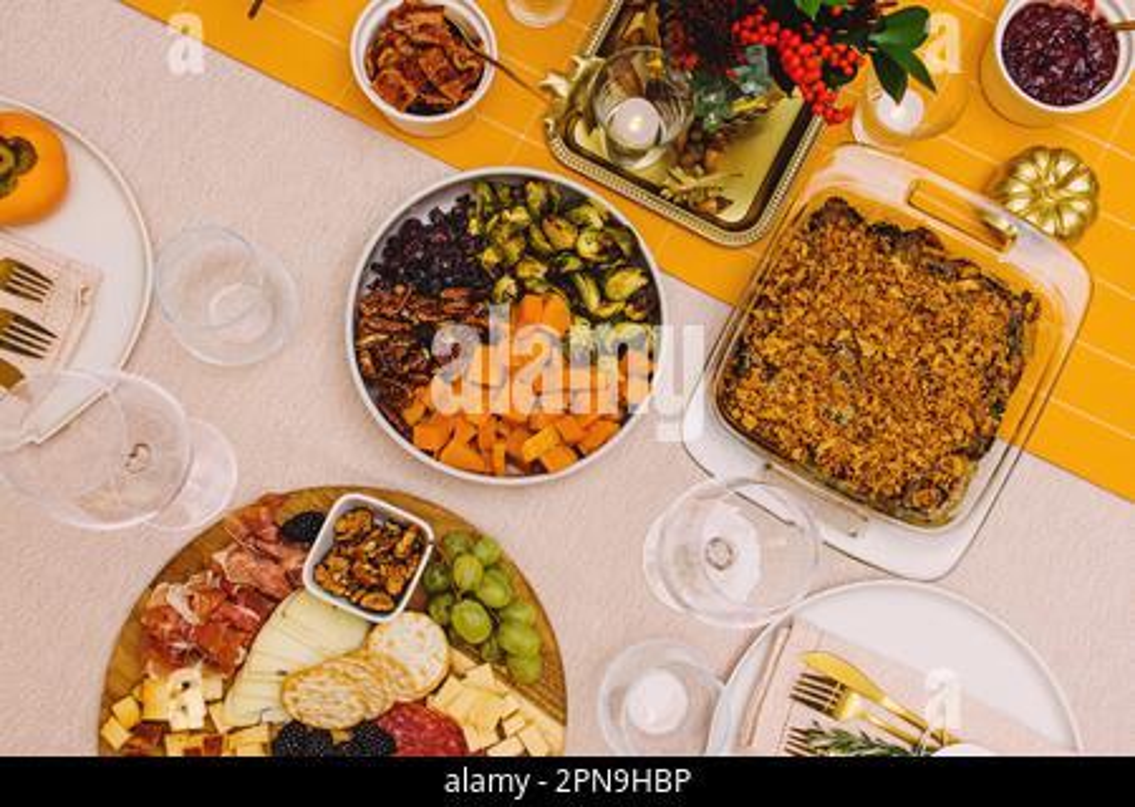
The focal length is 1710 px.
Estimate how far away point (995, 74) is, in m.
1.184
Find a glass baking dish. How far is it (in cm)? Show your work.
Location: (969, 243)
Endpoints: (853, 530), (959, 187)
Apparent size = √((959 − 853)² + (530 − 187)²) = 359 px
Real size ≈ 24.9 cm
Distance = focal length × real size / apparent size = 1710 × 24.9 / 359 = 118.6 cm
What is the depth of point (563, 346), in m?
1.155
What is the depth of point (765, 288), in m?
1.166
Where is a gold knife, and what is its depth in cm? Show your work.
Location: (868, 689)
Endpoints: (805, 654), (957, 742)
Apparent size = √((957 − 805)² + (742 − 654)²) = 176 px
Real size ≈ 12.0 cm
Distance = focal length × real size / apparent size = 1710 × 12.0 / 176 = 116.6 cm
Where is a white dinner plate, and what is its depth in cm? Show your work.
Location: (921, 649)
Endpoints: (757, 636), (1050, 672)
Apparent size = √((1050 − 757)² + (672 − 636)²) = 295 px
Real size ≈ 20.2 cm
Distance = focal length × real size / apparent size = 1710 × 20.2 / 295 = 117.1 cm
